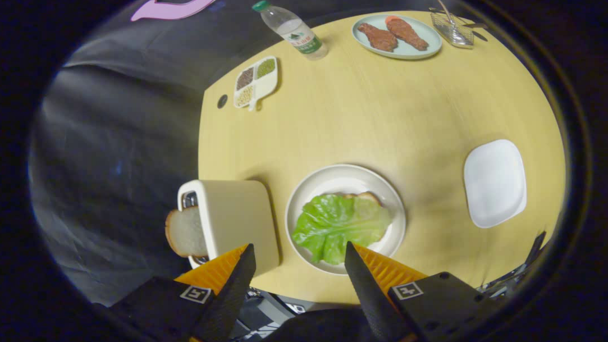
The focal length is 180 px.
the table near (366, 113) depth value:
12.1 inches
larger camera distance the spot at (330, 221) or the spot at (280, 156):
The spot at (280, 156)
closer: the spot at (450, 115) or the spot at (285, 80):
The spot at (450, 115)
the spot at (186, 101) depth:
26.1 inches
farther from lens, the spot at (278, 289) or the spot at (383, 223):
The spot at (278, 289)
